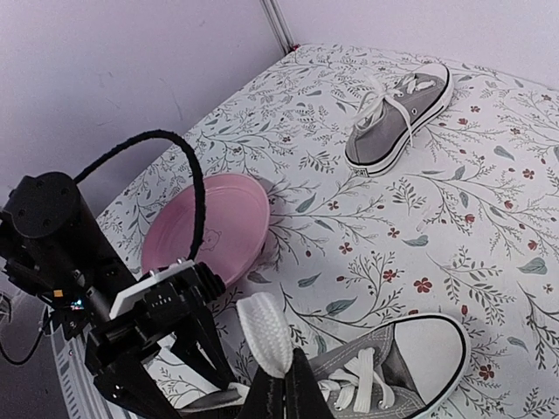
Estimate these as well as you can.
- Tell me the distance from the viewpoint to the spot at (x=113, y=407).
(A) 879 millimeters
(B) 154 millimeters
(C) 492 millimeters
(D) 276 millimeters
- (D)
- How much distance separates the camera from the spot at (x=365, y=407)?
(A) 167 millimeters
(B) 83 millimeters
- (A)
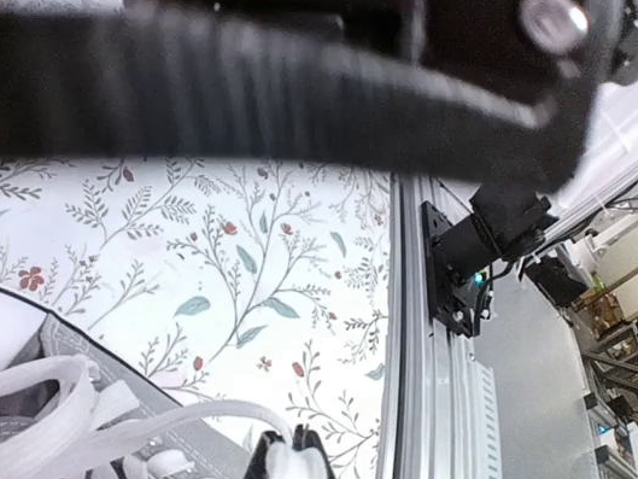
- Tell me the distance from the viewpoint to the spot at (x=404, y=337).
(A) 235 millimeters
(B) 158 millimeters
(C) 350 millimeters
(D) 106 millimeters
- (C)
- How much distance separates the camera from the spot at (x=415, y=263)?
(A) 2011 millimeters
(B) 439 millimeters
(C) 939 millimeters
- (B)
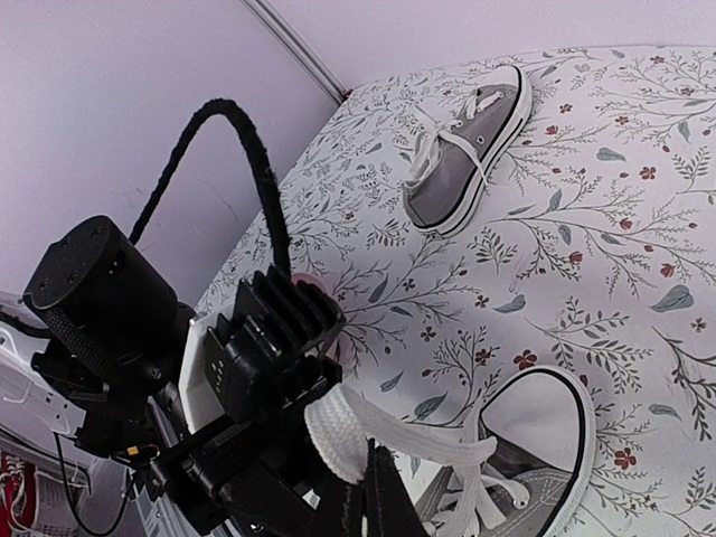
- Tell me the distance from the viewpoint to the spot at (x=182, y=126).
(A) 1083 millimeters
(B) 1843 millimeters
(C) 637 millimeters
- (C)
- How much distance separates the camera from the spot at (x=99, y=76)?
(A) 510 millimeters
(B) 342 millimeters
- (A)
